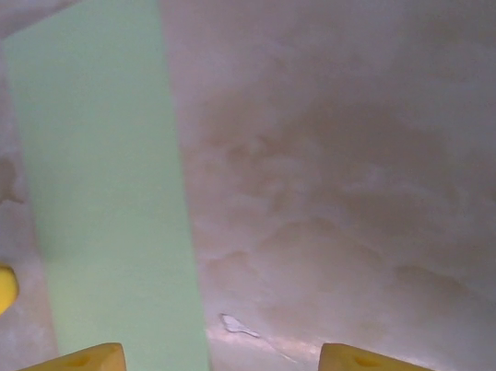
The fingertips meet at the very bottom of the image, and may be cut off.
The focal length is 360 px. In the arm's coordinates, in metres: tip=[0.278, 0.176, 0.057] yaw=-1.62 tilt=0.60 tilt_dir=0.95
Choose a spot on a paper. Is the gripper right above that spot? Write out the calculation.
Paper: at (88, 69)
Spot straight below the gripper: (285, 304)
Error right in the image ~ -0.093 m
Error up in the image ~ 0.096 m
Image right, in the arm's axes = (cos(yaw), sin(yaw)) = (cos(-1.62), sin(-1.62)) = (-0.049, -0.999)
Image up, in the arm's axes = (-sin(yaw), cos(yaw)) = (0.999, -0.049)
Move = error right * image right + error up * image up = -0.093 * (-0.049, -0.999) + 0.096 * (0.999, -0.049) = (0.100, 0.088) m
Target = tip + move = (0.278, 0.176) + (0.100, 0.088) = (0.378, 0.264) m
Distance to move = sqrt(0.100**2 + 0.088**2) = 0.133 m
Lined up (within 0.02 m)? 0.133 >= 0.02, so no
